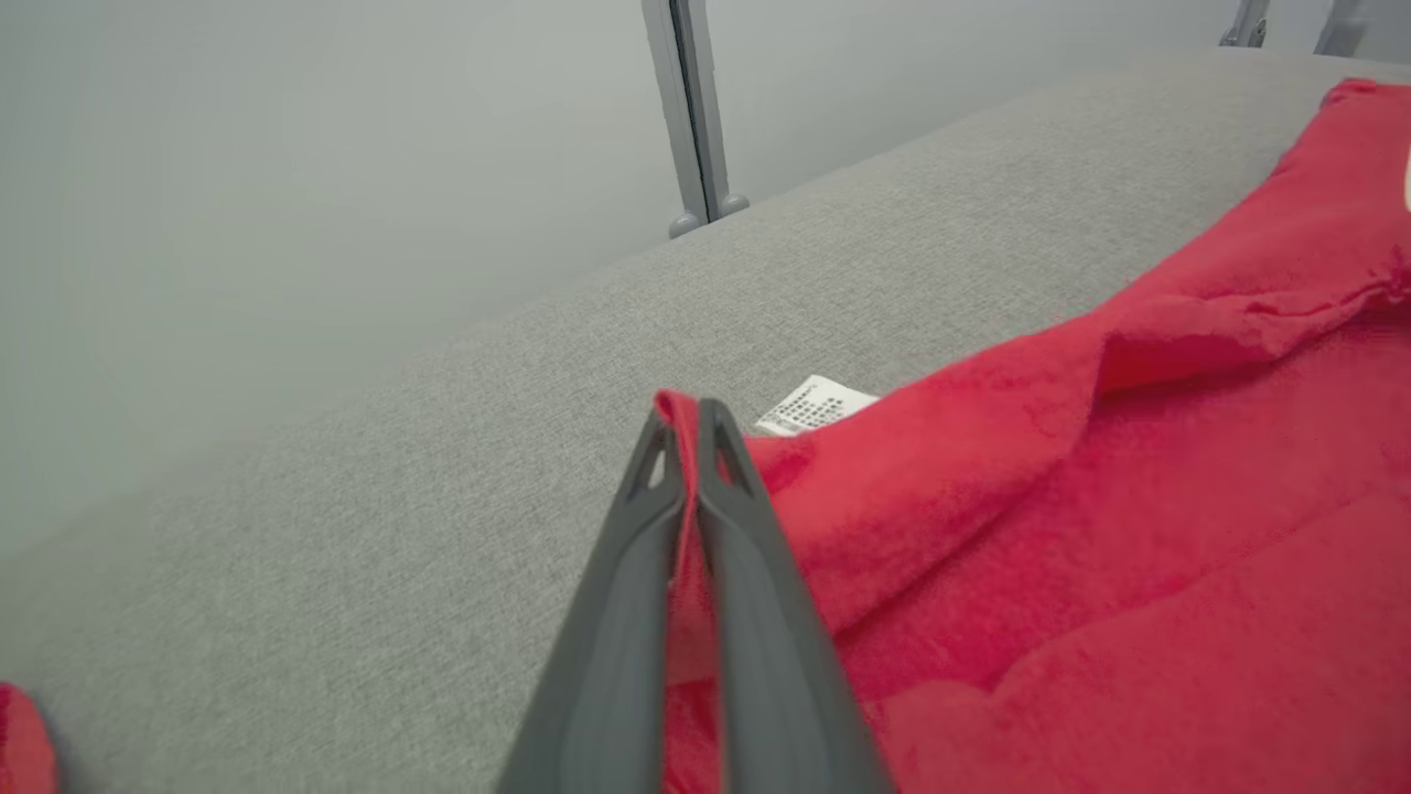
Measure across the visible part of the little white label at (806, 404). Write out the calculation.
Real span ≈ 3.7 cm
Endpoints: (758, 425), (847, 388)
Span in pixels = √((847 - 758)² + (425 - 388)²) = 96 px
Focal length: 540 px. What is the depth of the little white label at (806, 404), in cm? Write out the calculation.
Depth = focal length × real span / span in pixels = 540 × 3.7 / 96 = 20.8 cm
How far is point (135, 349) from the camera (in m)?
0.474
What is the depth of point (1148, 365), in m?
0.159
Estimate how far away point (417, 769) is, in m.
0.138
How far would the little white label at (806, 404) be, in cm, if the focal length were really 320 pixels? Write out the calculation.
Depth = focal length × real span / span in pixels = 320 × 3.7 / 96 = 12.3 cm
